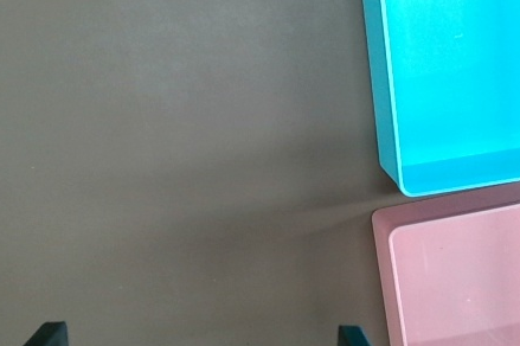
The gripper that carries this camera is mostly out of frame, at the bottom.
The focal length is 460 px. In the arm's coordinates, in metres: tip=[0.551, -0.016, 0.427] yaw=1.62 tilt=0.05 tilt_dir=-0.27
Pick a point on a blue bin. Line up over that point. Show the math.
Blue bin: pixel (382, 63)
Spot straight below the gripper: (230, 162)
Gap right in the image: about 0.166 m
Gap up in the image: about 0.118 m
Image right, in the arm's axes = (cos(yaw), sin(yaw)) = (cos(1.62), sin(1.62)) = (-0.049, 0.999)
Image up, in the arm's axes = (-sin(yaw), cos(yaw)) = (-0.999, -0.049)
Move = gap right * image right + gap up * image up = 0.166 * (-0.049, 0.999) + 0.118 * (-0.999, -0.049) = (-0.126, 0.160) m
New position = tip + move = (0.551, -0.016) + (-0.126, 0.160) = (0.425, 0.144) m
Length of the move = sqrt((-0.126)^2 + 0.160^2) = 0.204 m
Already lined up (within 0.02 m)? 0.204 >= 0.02, so no
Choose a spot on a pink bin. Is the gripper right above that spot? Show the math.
Pink bin: pixel (389, 286)
Spot straight below the gripper: (230, 162)
Gap right in the image: about 0.192 m
Gap up in the image: about -0.146 m
Image right, in the arm's axes = (cos(yaw), sin(yaw)) = (cos(1.62), sin(1.62)) = (-0.049, 0.999)
Image up, in the arm's axes = (-sin(yaw), cos(yaw)) = (-0.999, -0.049)
Move = gap right * image right + gap up * image up = 0.192 * (-0.049, 0.999) + (-0.146) * (-0.999, -0.049) = (0.136, 0.199) m
New position = tip + move = (0.551, -0.016) + (0.136, 0.199) = (0.687, 0.183) m
Length of the move = sqrt(0.136^2 + 0.199^2) = 0.241 m
Lined up (within 0.02 m)? 0.241 >= 0.02, so no
